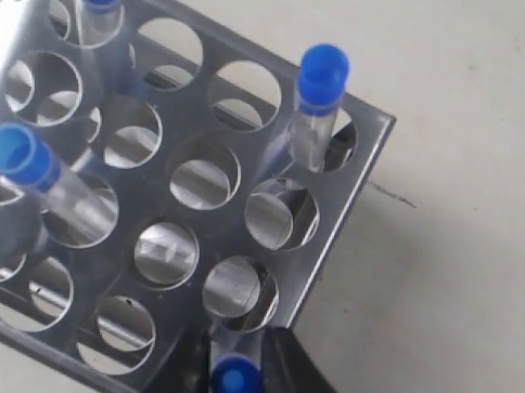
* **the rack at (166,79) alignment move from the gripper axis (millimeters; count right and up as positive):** (-21, 56)
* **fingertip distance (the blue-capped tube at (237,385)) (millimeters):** 11
